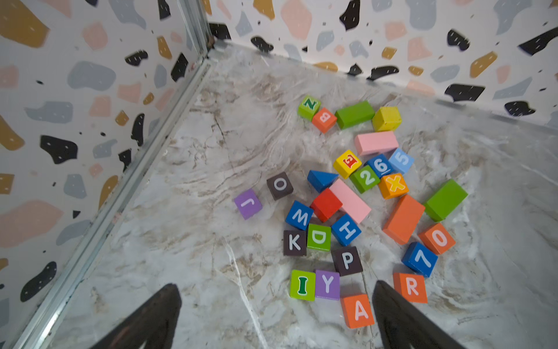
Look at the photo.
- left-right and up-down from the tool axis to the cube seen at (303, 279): right 3.2 centimetres / down 11.4 centimetres
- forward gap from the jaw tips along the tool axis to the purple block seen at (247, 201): 16.6 centimetres
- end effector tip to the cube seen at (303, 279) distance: 15.2 centimetres
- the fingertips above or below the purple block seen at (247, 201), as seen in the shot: below
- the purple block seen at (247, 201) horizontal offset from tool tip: left 3.9 centimetres
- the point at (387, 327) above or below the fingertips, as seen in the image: below
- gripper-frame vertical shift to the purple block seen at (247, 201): down 5.7 centimetres
